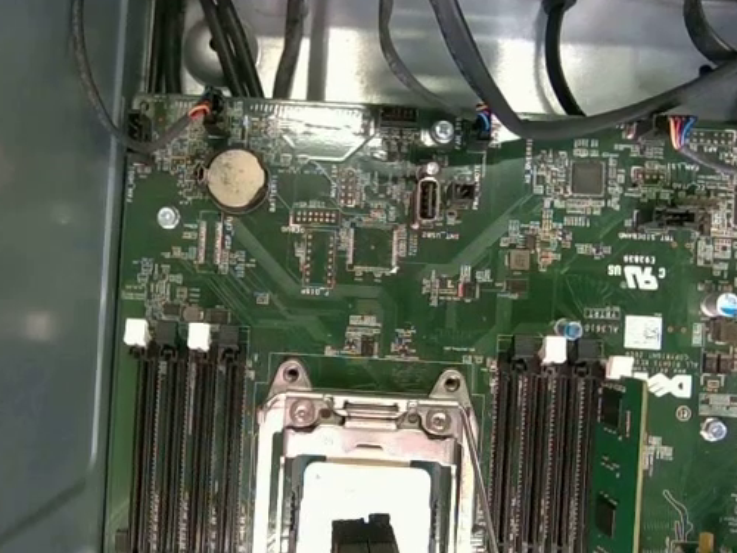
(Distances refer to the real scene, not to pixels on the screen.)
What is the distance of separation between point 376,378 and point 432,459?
3.3cm

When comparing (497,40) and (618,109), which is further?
(497,40)

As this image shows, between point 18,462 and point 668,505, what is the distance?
20.8 centimetres

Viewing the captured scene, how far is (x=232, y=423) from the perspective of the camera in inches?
7.77

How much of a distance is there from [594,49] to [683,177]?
5.9cm

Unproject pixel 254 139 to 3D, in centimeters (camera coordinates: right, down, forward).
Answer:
(-4.0, -4.8, 20.7)

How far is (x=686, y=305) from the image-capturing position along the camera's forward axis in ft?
0.693

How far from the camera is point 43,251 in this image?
0.153 metres

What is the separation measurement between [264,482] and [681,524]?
14.6 centimetres

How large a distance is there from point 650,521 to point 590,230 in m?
0.104

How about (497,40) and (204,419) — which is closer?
(204,419)

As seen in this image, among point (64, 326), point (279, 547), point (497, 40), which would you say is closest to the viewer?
point (64, 326)

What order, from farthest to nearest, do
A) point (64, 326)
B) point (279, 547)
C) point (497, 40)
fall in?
point (497, 40), point (279, 547), point (64, 326)

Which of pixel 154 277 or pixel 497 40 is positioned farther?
pixel 497 40

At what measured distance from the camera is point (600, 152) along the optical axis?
0.213 m

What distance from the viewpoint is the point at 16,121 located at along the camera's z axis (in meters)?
0.137

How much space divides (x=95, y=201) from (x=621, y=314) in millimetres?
183

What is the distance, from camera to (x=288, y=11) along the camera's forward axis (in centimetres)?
22.5

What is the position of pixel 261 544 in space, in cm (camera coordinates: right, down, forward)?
(-3.7, 9.3, 19.5)

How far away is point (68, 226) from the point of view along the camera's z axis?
0.546ft

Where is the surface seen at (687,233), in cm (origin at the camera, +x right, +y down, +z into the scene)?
(11.2, -1.5, 21.3)

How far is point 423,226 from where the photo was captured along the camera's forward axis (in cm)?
20.7

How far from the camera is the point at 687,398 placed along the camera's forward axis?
20.9 centimetres
